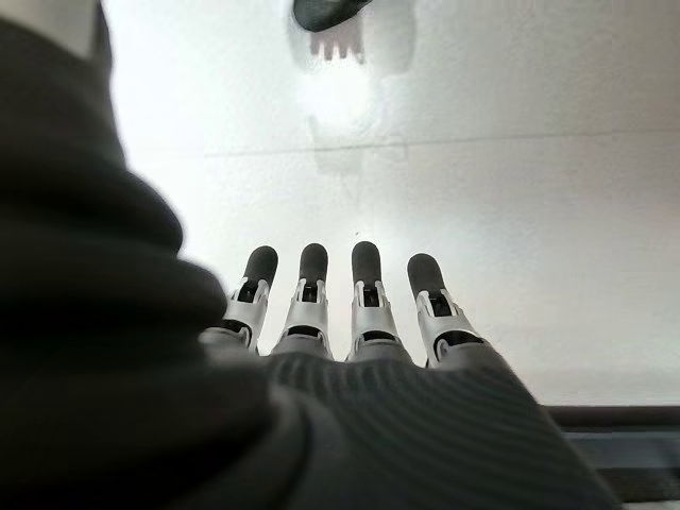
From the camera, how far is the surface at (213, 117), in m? 0.477
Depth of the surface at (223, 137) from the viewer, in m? 0.488
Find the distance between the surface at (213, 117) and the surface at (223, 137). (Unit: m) 0.031
